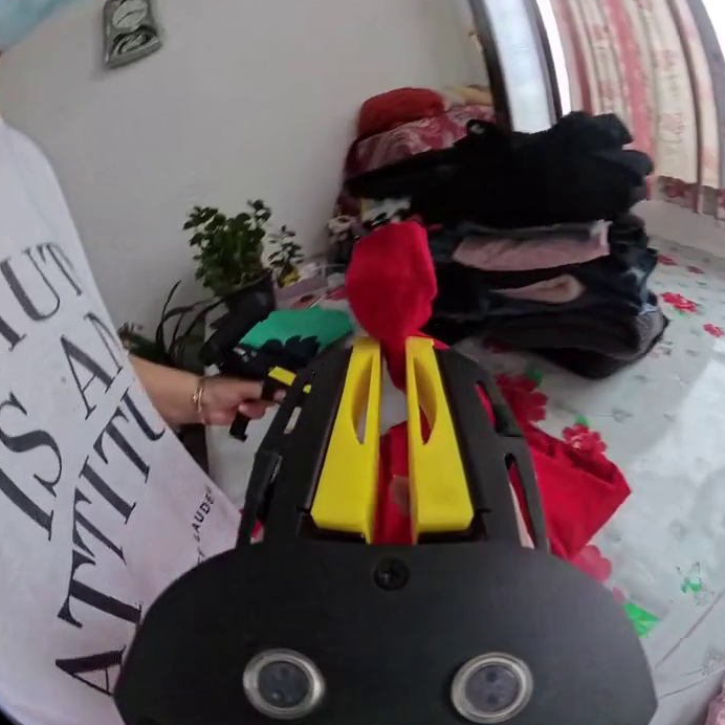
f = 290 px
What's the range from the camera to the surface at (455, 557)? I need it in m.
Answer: Maybe 0.047 m.
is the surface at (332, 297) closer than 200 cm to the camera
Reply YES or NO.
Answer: YES.
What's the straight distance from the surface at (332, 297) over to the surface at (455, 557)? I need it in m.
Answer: Roughly 1.068 m in a straight line.
